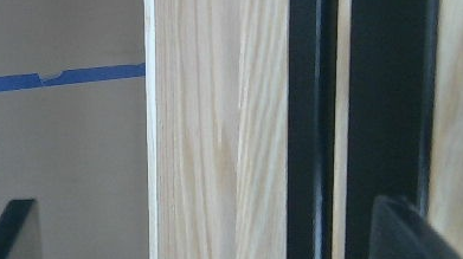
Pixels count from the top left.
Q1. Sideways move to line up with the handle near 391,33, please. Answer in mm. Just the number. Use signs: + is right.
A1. 57

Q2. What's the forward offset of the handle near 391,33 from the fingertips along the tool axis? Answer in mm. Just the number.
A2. 21

